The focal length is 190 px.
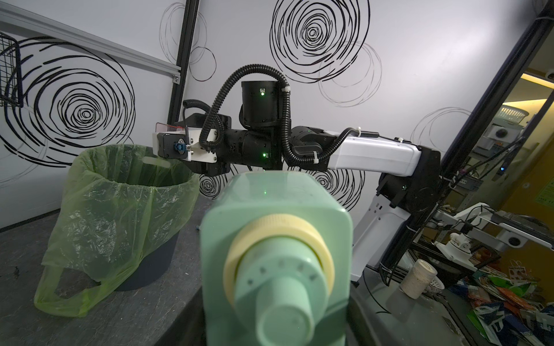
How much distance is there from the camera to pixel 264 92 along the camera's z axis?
27.1cm

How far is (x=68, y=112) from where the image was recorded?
49.3 cm

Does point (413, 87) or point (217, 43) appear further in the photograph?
point (217, 43)

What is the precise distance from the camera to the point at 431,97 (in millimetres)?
614

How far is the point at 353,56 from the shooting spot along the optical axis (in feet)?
2.088

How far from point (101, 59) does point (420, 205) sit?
853 millimetres

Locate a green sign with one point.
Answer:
(548, 195)

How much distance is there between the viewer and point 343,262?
2.70 inches

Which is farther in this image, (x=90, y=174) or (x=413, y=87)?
(x=413, y=87)

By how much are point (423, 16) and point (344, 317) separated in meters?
0.817

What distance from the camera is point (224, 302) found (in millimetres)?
67

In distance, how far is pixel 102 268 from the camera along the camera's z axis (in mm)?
293

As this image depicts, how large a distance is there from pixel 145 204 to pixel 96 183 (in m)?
0.071

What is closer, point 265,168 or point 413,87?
point 265,168

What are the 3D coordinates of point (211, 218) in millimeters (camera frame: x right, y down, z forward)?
(-21, 14, 64)

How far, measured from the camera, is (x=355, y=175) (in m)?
0.723

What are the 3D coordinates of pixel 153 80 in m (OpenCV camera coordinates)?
(-0.430, -0.313, 0.685)

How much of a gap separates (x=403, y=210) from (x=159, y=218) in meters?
0.486
